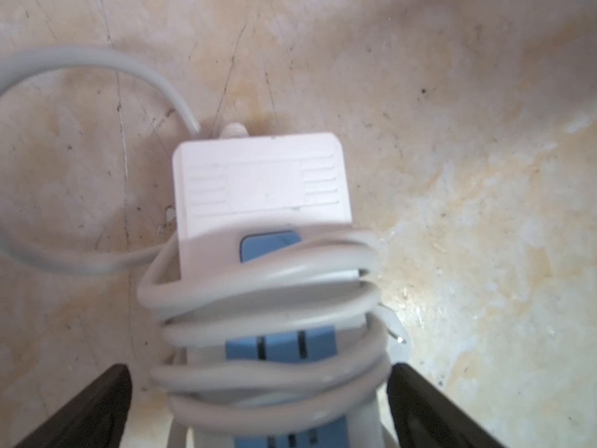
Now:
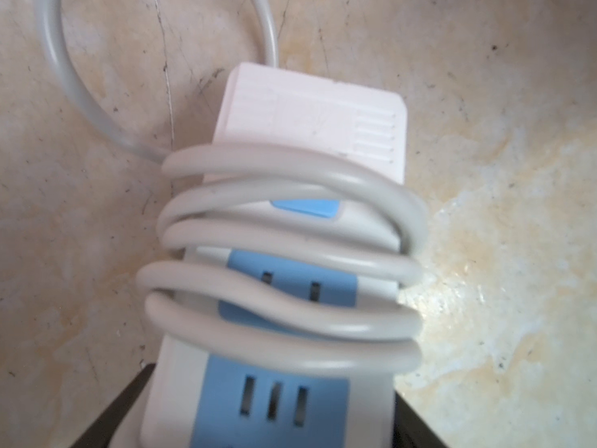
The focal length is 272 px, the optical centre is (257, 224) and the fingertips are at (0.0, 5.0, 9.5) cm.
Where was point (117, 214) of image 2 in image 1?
[70, 250]
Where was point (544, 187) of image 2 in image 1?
[472, 216]
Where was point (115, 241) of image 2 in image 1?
[68, 276]
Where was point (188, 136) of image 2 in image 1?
[143, 172]
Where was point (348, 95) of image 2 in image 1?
[288, 147]
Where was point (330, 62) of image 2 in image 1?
[277, 104]
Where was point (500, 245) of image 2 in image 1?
[435, 270]
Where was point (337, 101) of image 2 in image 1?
[279, 156]
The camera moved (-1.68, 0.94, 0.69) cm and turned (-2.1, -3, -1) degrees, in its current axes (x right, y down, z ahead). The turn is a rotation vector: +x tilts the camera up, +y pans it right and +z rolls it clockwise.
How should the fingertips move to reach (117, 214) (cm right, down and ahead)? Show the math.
In image 1: (70, 250)
Lens distortion: small
With the camera's turn undone = (70, 250) rotated by (2.1, 3, 1) degrees = (90, 236)
Parallax in x = 90 - 117 = -27 px
Pixels from centre = 90 - 257 = -167 px
Depth = (focal length * move right - pixels from centre * move ahead) / parallax = (272 * (-1.68) - (-167) * 0.69) / (-27) = (-456.96 - (-115.23)) / (-27) = -341.73 / (-27) = 12.7 cm
Right of the camera = (x - centre x) * depth / focal length = (117 - 257) * 12.7 / 272 = -6.5 cm
Down from the camera = (y - centre y) * depth / focal length = (214 - 224) * 12.7 / 272 = -0.5 cm
Offset = (right, down, depth) - fingertips = (-6.5, -0.5, 12.7) - (0.0, 5.0, 9.5) = (-6.5, -5.5, 3.2) cm
Is that point where the fingertips would close? no
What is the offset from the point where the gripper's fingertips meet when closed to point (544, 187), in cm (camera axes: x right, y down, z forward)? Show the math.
In image 1: (472, 216)
Lens distortion: small
With the camera's turn undone = (472, 216) rotated by (2.1, 3, 1) degrees = (497, 209)
Parallax in x = 497 - 544 = -47 px
Pixels from centre = 497 - 257 = 240 px
Depth = (focal length * move right - pixels from centre * move ahead) / parallax = (272 * (-1.68) - 240 * 0.69) / (-47) = (-456.96 - 165.6) / (-47) = -622.56 / (-47) = 13.2 cm
Right of the camera = (x - centre x) * depth / focal length = (544 - 257) * 13.2 / 272 = 13.9 cm
Down from the camera = (y - centre y) * depth / focal length = (187 - 224) * 13.2 / 272 = -1.8 cm
Offset = (right, down, depth) - fingertips = (13.9, -1.8, 13.2) - (0.0, 5.0, 9.5) = (13.9, -6.8, 3.7) cm
Is that point where the fingertips would close? no
